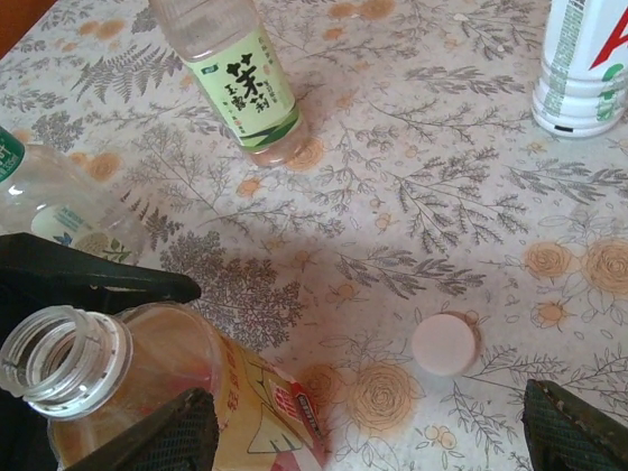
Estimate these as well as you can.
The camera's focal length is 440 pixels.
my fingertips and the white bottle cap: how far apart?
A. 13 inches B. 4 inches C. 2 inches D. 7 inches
D.

